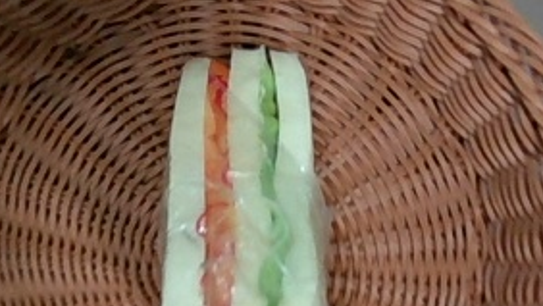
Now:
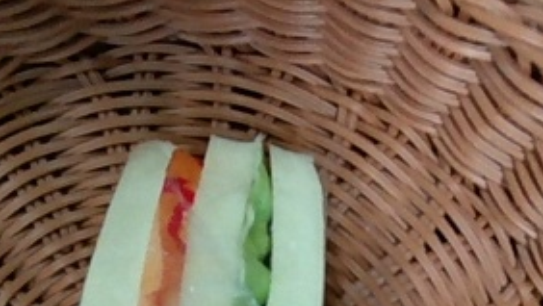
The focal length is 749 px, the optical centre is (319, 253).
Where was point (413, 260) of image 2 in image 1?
[370, 119]
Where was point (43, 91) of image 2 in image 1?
[119, 40]
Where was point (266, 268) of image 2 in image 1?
[276, 118]
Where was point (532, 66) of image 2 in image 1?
out of view
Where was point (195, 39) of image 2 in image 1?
out of view
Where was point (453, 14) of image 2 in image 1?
out of view
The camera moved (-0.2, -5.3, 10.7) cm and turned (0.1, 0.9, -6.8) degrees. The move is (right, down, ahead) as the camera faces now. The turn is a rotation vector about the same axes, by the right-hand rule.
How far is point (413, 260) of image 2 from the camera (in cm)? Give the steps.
Same point in image 1: (370, 119)
Lens distortion: small
With the camera's turn undone = (370, 119) rotated by (-0.1, -0.9, 6.8) degrees = (374, 127)
Shift in y = 127 - 260 = -133 px
Pixels from centre = 127 - 253 = -126 px
Depth = (focal length · move down - pixels from centre · move ahead) / shift = (749 · (-5.3) - (-126) · 10.7) / (-133) = (-3969.7 - (-1348.2)) / (-133) = -2621.5 / (-133) = 19.7 cm
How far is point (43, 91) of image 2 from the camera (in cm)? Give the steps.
Same point in image 1: (119, 40)
Lens distortion: small
With the camera's turn undone = (119, 40) rotated by (-0.1, -0.9, 6.8) degrees = (133, 18)
Shift in x = 133 - 43 = 90 px
Pixels from centre = 133 - 319 = -186 px
Depth = (focal length · move right - pixels from centre · move ahead) / shift = (749 · (-0.2) - (-186) · 10.7) / 90 = (-149.8 - (-1990.2)) / 90 = 1840.4 / 90 = 20.4 cm
